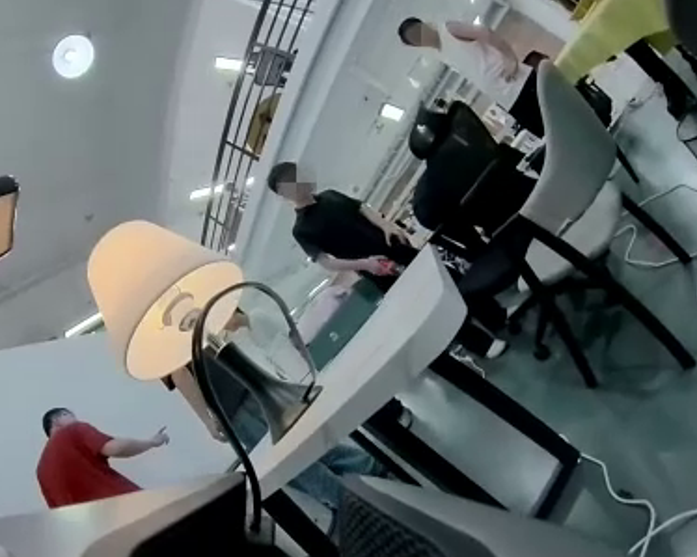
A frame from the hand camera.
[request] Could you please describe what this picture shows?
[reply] This tilted view shows a bright indoor workspace with a lit lamp on a white table, several chairs, and a few people standing or sitting around, including one in a red shirt who is pointing.
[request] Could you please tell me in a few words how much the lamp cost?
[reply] Sorry, the photo can't tell.
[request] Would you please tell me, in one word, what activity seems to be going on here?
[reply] Meeting.
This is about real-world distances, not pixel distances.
[request] How far is the spot at (66, 258) from the spot at (105, 258)?
[reply] 5.63 m
[request] Is the table at (396, 356) nearer than 0.2 m to the camera or not? (yes/no)
[reply] yes
